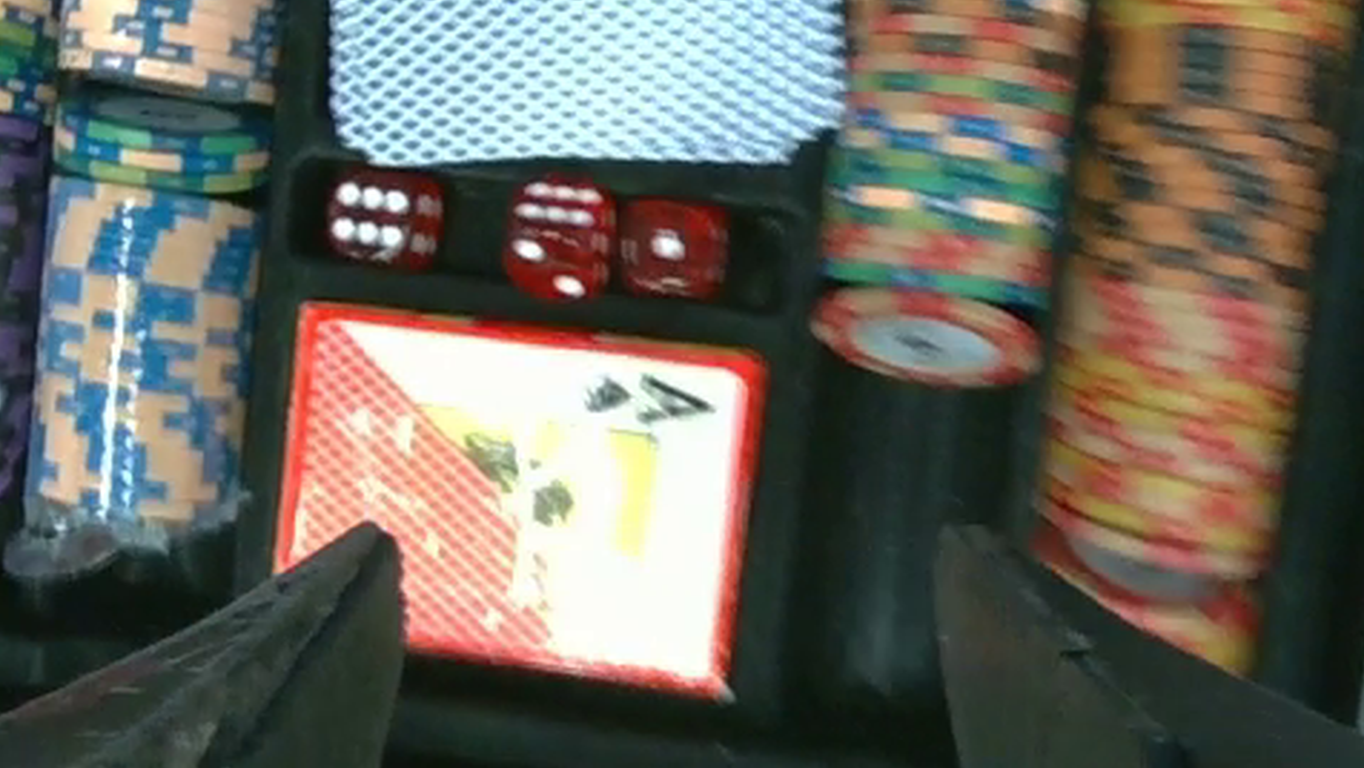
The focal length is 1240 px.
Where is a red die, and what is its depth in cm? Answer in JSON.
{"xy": [560, 224], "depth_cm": 23.8}
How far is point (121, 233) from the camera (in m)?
0.224
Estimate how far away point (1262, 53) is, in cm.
20.3
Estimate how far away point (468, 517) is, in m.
0.240
